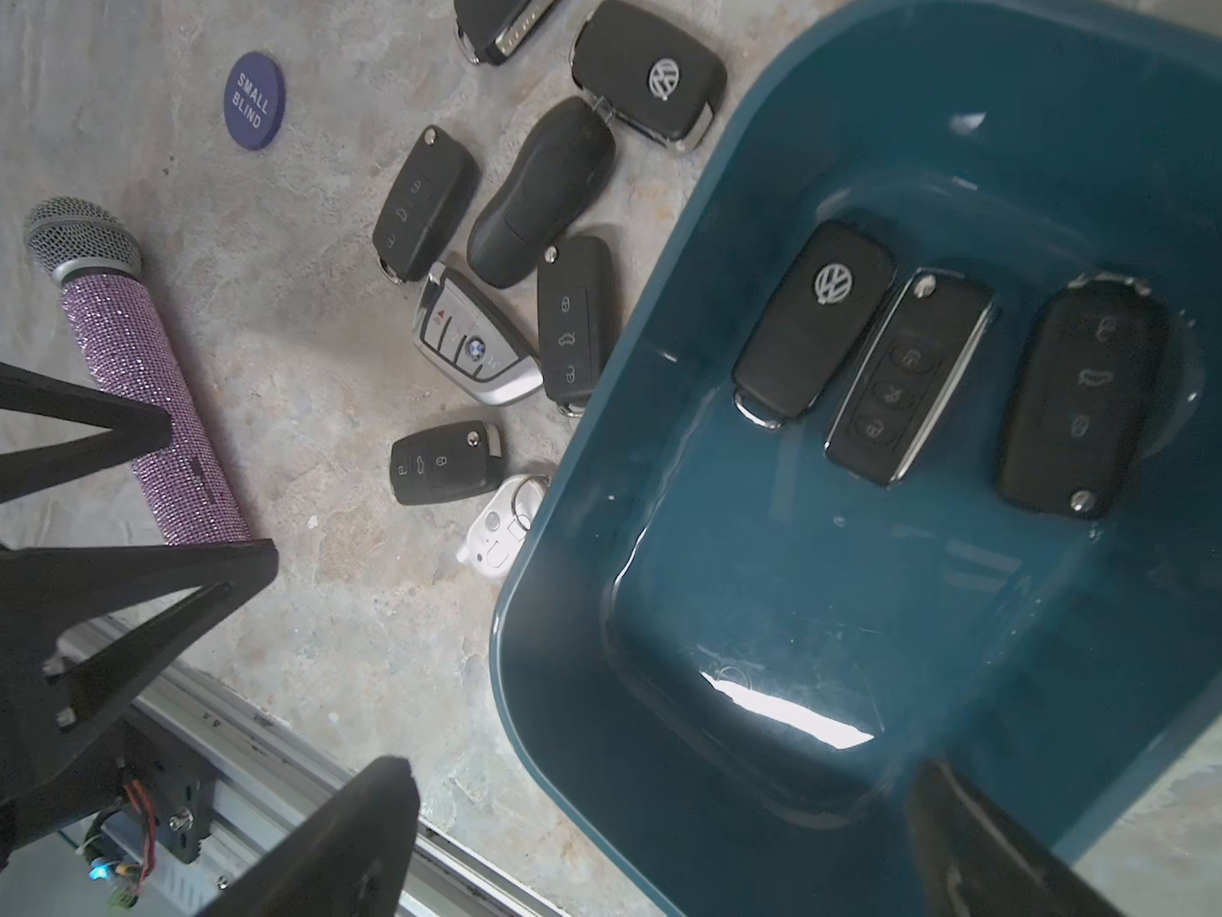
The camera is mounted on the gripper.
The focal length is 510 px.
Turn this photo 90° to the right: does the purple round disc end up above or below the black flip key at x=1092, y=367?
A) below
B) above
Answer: B
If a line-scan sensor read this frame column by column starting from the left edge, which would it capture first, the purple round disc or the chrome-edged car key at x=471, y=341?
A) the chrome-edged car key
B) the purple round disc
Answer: B
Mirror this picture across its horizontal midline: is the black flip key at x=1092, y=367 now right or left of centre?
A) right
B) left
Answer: A
